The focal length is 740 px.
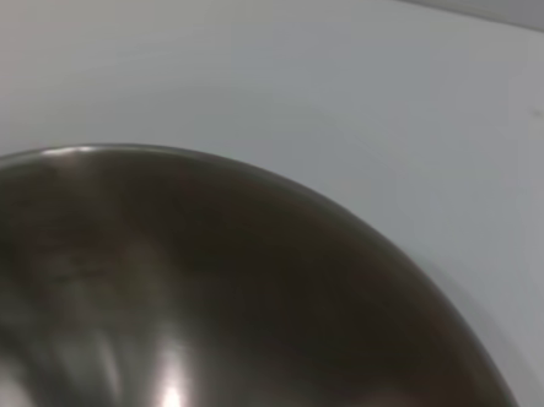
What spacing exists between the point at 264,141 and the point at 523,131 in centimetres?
8.5

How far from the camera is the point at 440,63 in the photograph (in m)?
0.265

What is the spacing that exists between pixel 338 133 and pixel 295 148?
1.6 cm

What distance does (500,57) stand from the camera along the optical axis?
266 millimetres

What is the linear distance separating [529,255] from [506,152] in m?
0.039

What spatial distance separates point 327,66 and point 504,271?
0.096 m

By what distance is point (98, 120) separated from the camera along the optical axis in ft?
0.821

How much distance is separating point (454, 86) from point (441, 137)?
0.078ft

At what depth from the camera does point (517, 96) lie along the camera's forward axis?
255 millimetres

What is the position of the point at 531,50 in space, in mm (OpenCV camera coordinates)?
(92, -54, 267)

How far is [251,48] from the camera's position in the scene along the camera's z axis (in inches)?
10.65

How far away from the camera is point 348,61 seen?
266 mm

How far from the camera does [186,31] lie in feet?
0.903

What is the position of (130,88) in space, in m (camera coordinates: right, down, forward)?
(-0.048, -0.039, 0.259)

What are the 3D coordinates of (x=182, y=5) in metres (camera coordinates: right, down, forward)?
(-0.033, -0.074, 0.283)

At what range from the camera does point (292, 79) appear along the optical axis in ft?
0.858

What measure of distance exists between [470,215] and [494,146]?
0.029 metres

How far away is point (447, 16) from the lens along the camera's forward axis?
27.7cm
